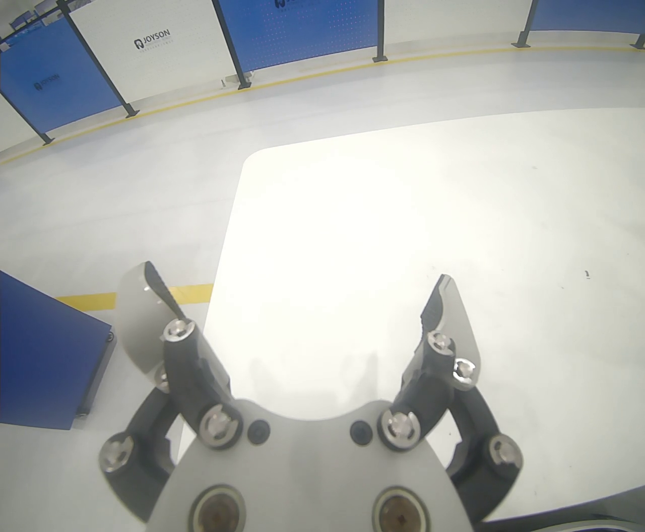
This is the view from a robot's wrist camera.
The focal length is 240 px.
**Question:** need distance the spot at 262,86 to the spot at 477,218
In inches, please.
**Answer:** Somewhere around 122.2 in.

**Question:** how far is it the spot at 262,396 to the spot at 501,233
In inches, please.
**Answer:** 14.4 in

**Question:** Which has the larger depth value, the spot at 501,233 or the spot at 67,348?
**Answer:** The farther one is the spot at 67,348.

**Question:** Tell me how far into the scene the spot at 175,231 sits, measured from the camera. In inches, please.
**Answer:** The spot at 175,231 sits about 60.0 in away.

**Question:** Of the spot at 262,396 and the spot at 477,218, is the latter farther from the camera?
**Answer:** yes

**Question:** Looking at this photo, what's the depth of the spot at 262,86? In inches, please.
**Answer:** Estimated at 103.3 in.

